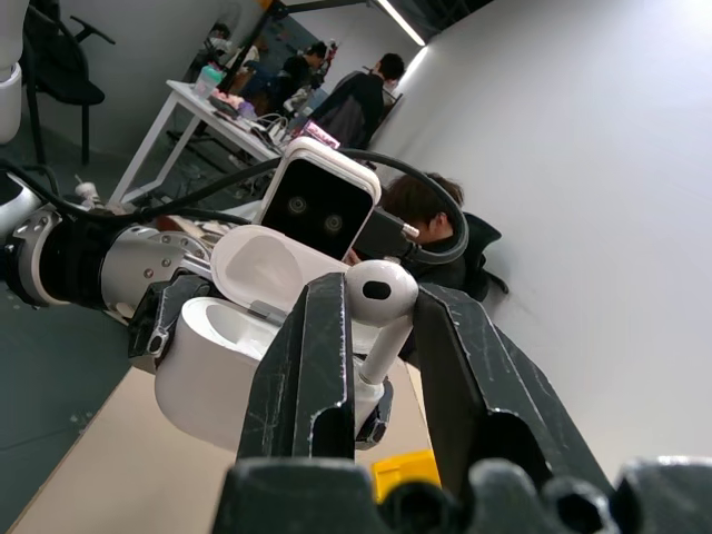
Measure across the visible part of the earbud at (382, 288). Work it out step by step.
Physical size ≈ 1.5 cm
Edge pixels: (379, 260), (386, 324)
Apparent size = sqrt((386 - 379)^2 + (324 - 260)^2) = 64 px
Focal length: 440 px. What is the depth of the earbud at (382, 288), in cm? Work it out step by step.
Depth = focal length * physical size / apparent size = 440 * 1.5 / 64 = 10.3 cm
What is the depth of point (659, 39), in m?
1.385
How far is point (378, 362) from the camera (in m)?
0.118
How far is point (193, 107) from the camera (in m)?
1.659
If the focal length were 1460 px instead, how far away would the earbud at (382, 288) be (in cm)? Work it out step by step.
Depth = focal length * physical size / apparent size = 1460 * 1.5 / 64 = 34.2 cm
